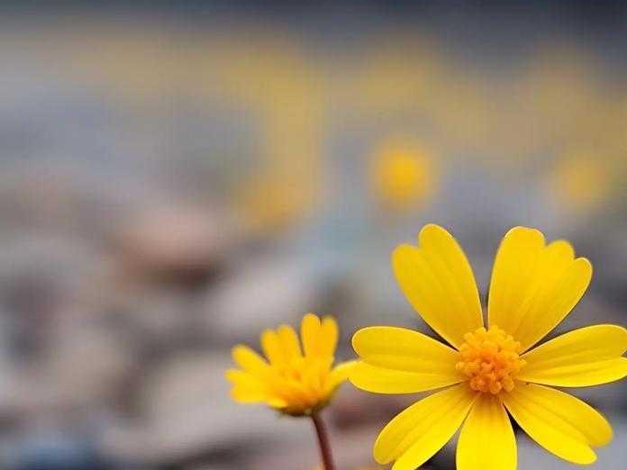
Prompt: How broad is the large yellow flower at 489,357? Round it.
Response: Around 4cm.

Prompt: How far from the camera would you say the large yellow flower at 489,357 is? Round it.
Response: Around 20cm.

